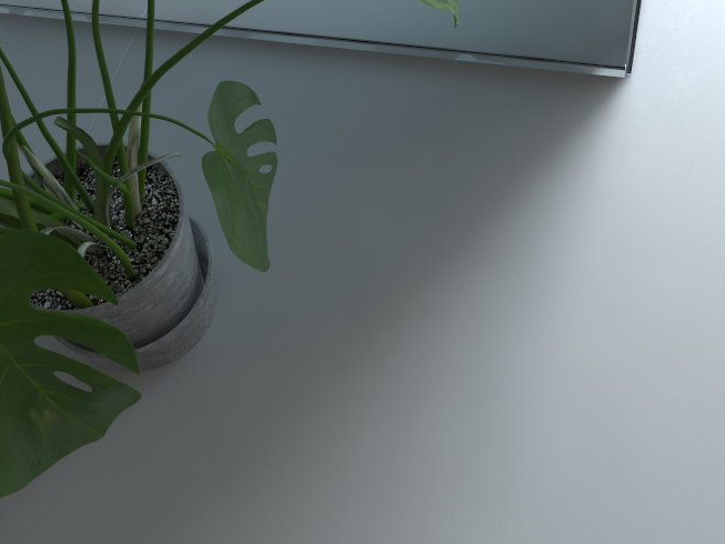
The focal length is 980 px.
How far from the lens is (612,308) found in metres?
1.60

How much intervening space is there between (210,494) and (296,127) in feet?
2.33

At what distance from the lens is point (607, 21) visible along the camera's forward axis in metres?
1.70

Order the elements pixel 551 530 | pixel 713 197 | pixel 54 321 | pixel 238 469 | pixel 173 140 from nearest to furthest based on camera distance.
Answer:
pixel 54 321 < pixel 551 530 < pixel 238 469 < pixel 713 197 < pixel 173 140

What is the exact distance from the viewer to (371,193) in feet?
5.82

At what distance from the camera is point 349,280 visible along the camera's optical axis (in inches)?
66.8

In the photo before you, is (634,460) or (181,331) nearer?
(634,460)

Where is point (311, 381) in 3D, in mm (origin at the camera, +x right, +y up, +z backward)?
(-84, -179, -1619)

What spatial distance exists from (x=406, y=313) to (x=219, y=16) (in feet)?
2.49

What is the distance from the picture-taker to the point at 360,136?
184cm

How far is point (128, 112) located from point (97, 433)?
0.35 metres

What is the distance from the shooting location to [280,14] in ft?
6.26

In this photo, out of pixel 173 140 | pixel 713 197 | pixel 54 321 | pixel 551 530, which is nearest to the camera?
pixel 54 321

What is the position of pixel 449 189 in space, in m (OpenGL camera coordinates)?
(0.16, 0.15, -1.75)

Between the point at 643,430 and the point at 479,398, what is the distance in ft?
0.83

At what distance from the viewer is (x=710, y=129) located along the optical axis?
5.69 ft

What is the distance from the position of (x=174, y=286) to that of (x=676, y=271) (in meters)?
0.81

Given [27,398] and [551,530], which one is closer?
[27,398]

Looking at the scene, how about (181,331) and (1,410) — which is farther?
(181,331)

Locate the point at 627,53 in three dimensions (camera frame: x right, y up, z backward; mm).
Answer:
(500, 411, -1836)

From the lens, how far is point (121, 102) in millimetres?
1965

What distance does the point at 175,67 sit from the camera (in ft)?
6.52

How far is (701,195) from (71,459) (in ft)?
3.75
